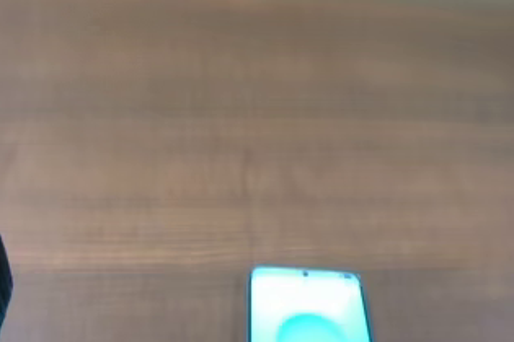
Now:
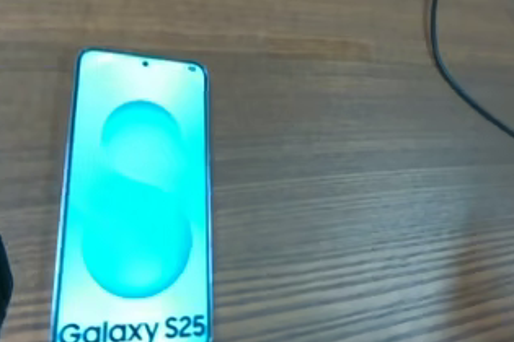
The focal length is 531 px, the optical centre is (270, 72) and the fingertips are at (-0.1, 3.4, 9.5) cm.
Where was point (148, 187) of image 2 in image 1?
out of view
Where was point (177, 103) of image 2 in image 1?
[338, 311]
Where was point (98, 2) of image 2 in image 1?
[261, 235]
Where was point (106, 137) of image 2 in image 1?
out of view
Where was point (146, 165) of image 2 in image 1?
out of view
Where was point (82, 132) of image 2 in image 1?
out of view
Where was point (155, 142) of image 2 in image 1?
out of view
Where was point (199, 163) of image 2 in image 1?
out of view
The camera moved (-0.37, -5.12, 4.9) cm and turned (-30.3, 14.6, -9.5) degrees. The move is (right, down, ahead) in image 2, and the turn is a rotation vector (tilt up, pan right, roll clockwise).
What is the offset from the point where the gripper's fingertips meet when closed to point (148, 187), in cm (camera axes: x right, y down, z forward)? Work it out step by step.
In image 1: out of view, so can't triangulate
Estimated depth ~ 25.5 cm
Right of the camera = (x - centre x) * depth / focal length = (148 - 270) * 25.5 / 531 = -5.9 cm
Down from the camera = (y - centre y) * depth / focal length = (187 - 72) * 25.5 / 531 = 5.5 cm
Offset = (right, down, depth) - fingertips = (-5.9, 5.5, 25.5) - (-0.1, 3.4, 9.5) = (-5.8, 2.1, 16.0) cm
Is that point where the fingertips would close? no
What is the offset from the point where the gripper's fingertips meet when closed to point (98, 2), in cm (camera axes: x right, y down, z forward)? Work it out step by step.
In image 1: (261, 235)
Lens distortion: small
Corrected for the turn = (261, 235) rotated by (30.3, -14.6, 9.5) degrees = (117, -68)
Shift in y = -68 - 2 = -70 px
Pixels from centre = -68 - 72 = -140 px
Depth = (focal length * move down - pixels from centre * move ahead) / shift = (531 * (-5.12) - (-140) * 4.9) / (-70) = (-2718.72 - (-686)) / (-70) = -2032.72 / (-70) = 29.0 cm
Right of the camera = (x - centre x) * depth / focal length = (98 - 270) * 29.0 / 531 = -9.4 cm
Down from the camera = (y - centre y) * depth / focal length = (2 - 72) * 29.0 / 531 = -3.8 cm
Offset = (right, down, depth) - fingertips = (-9.4, -3.8, 29.0) - (-0.1, 3.4, 9.5) = (-9.3, -7.2, 19.5) cm
Is that point where the fingertips would close? no
